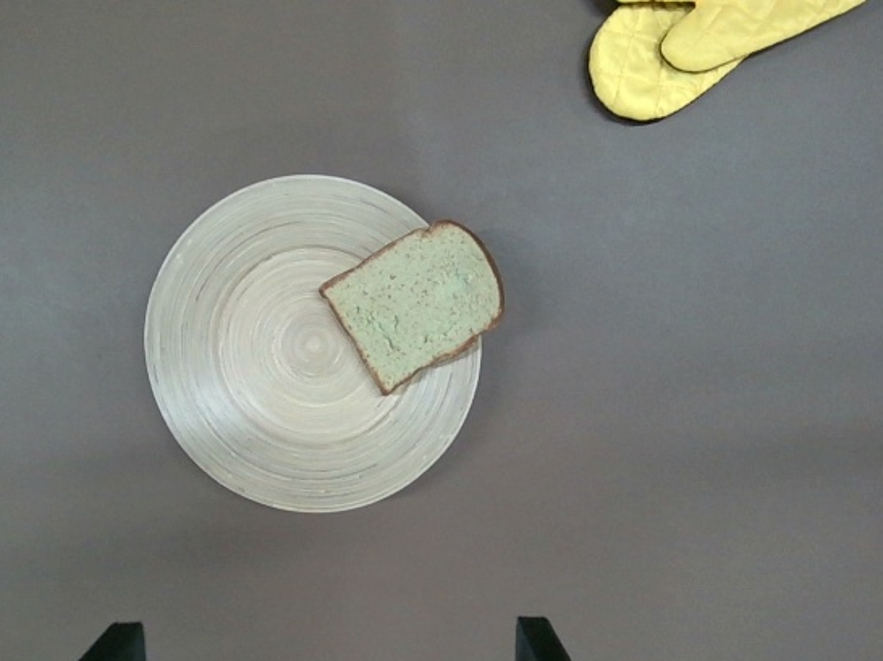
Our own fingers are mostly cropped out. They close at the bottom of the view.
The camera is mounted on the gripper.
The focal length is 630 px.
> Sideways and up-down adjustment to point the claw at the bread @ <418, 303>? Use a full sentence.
To aim the arm at the bread @ <418, 303>, jog it 1.9in to the right and 4.2in up.
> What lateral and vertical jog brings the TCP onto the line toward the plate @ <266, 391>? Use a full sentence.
For a straight-on approach to the plate, shift the end effector 3.6in to the left and 1.1in up.
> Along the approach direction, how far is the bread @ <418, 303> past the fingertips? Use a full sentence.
Along the tool axis, the bread @ <418, 303> sits beyond the tool tip by 15.1in.
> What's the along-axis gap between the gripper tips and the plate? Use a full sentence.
The forward offset of the plate from the gripper's fingertips along the approach axis is 17.1in.
